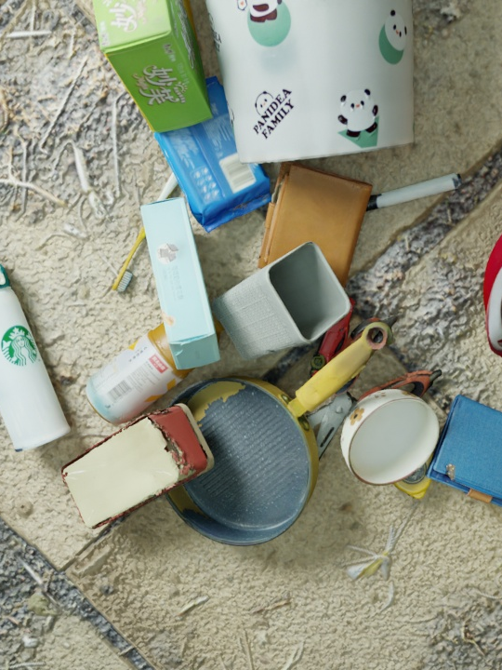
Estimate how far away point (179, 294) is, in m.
0.899
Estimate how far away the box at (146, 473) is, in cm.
96.2
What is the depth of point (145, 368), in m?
0.947
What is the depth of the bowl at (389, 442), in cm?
96.1
